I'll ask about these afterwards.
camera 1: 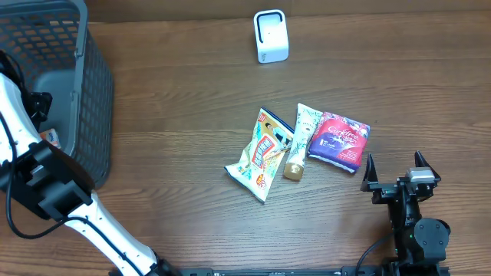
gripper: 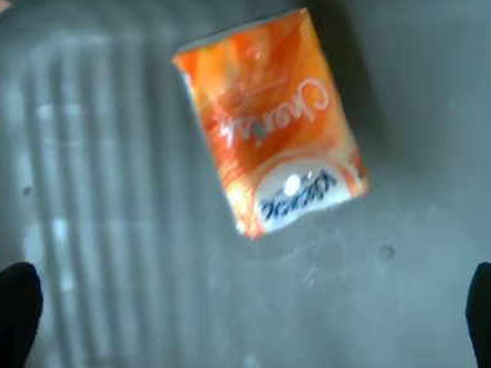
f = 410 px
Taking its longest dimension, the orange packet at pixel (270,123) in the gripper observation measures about 2.8 inches.
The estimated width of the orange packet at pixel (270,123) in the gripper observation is 2.0 inches.
